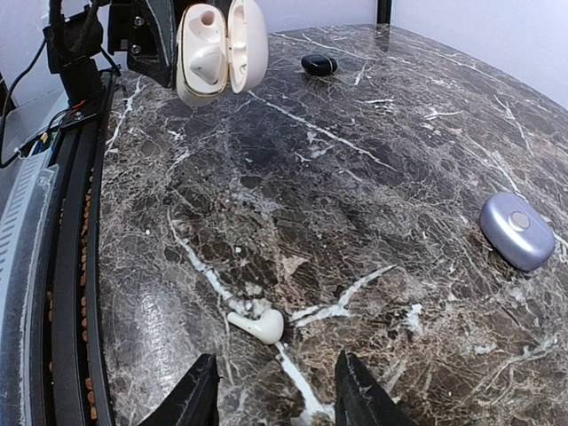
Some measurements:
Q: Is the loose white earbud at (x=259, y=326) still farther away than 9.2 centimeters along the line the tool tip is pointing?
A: No.
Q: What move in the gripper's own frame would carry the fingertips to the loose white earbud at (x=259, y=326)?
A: Left by 0.9 centimeters, down by 3.0 centimeters, forward by 4.8 centimeters.
